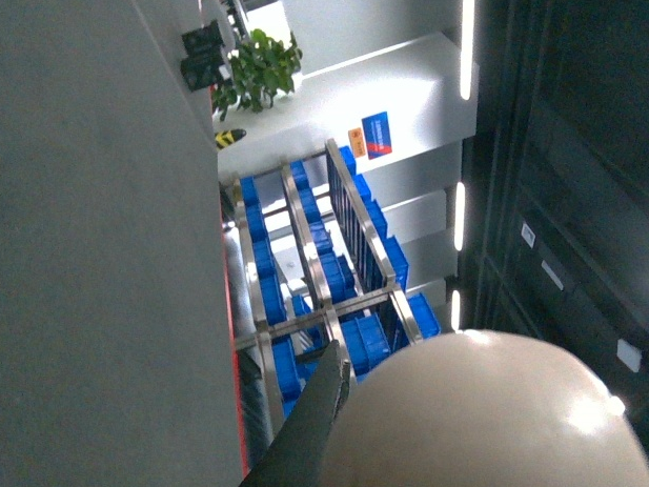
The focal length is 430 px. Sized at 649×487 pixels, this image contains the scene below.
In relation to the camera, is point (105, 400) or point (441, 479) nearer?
point (441, 479)

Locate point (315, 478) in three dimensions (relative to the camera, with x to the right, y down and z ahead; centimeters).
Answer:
(-0.2, 4.3, 7.5)

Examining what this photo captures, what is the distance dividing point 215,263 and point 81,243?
485mm

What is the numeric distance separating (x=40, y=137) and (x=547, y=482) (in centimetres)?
55.5

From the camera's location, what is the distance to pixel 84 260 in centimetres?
47.4

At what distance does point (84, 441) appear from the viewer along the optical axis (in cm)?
37.3

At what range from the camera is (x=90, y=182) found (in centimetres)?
54.7

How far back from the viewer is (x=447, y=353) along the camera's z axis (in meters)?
0.084

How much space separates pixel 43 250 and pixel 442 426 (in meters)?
0.446

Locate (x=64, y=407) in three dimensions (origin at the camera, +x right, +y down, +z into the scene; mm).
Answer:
(-222, 141, 364)

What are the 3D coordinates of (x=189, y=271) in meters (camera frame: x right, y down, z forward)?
(-0.247, 0.053, 0.788)

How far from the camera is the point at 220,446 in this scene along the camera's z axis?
25.53 inches

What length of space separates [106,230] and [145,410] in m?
0.227

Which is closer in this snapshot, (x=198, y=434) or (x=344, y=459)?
(x=344, y=459)

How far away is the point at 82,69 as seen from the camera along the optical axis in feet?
2.088

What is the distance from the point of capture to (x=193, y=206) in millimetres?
945

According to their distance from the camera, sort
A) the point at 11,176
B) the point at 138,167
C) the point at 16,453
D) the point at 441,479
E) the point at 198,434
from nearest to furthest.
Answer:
the point at 441,479 → the point at 16,453 → the point at 11,176 → the point at 198,434 → the point at 138,167

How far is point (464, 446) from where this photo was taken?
69mm

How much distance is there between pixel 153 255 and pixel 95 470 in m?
0.342

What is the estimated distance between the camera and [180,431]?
0.543 metres

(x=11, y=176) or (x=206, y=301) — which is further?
(x=206, y=301)

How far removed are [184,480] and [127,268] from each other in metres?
0.275

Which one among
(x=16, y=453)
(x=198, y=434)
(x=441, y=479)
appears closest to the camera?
(x=441, y=479)
